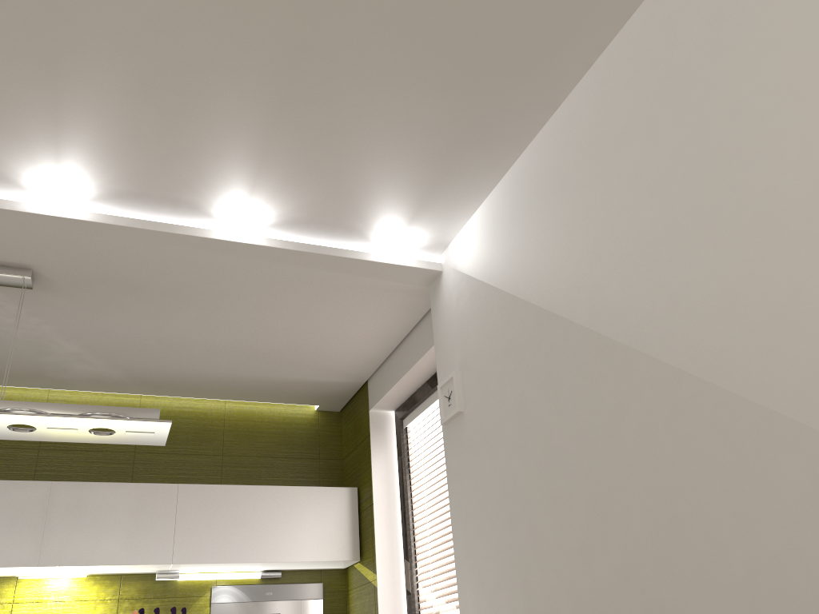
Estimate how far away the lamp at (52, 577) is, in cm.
385.2
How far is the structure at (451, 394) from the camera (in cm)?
302.1
